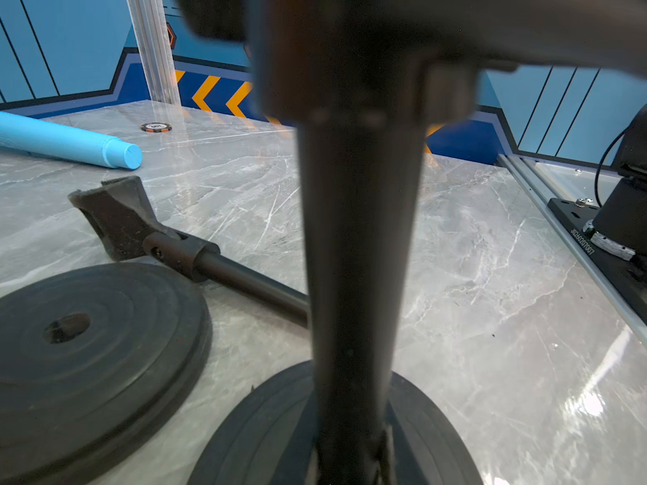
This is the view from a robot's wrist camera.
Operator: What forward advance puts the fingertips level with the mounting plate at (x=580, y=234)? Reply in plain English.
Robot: That'd be 21.3 cm.
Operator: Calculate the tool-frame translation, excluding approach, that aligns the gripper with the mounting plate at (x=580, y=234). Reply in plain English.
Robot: You'd move 25.3 cm right and 4.1 cm down.
